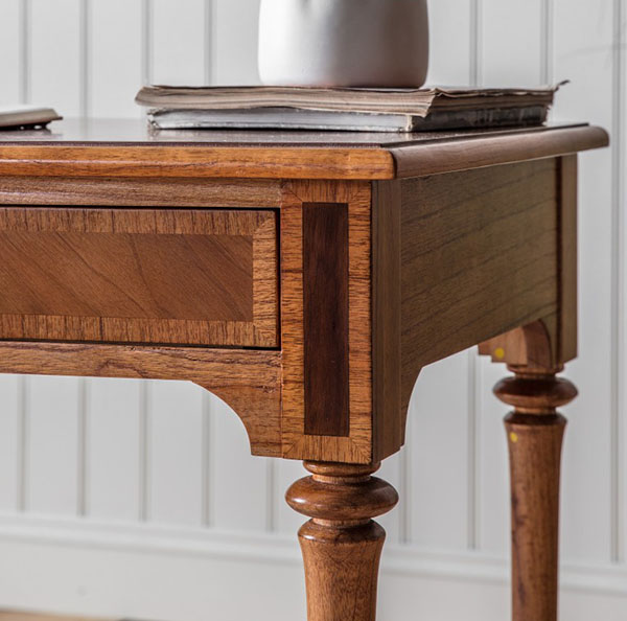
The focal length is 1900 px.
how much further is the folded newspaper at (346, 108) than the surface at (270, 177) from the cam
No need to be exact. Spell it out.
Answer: Seventeen centimetres
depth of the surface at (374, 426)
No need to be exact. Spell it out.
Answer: One hundred eleven centimetres
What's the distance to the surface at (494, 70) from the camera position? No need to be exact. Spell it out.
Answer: One hundred eighty-one centimetres
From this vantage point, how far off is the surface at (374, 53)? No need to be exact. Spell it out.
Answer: One hundred forty centimetres
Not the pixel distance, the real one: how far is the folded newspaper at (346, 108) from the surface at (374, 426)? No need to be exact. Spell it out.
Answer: Twenty-five centimetres
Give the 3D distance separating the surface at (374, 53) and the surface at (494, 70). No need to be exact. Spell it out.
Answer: Forty-three centimetres
